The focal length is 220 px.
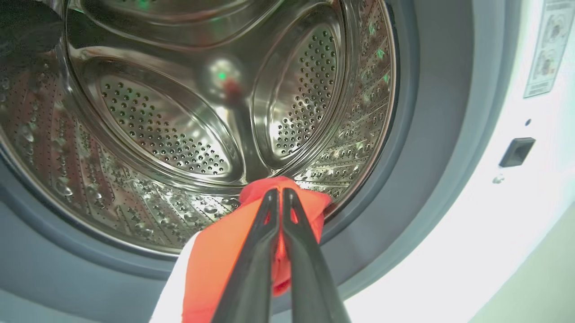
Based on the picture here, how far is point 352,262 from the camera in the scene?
18.4cm
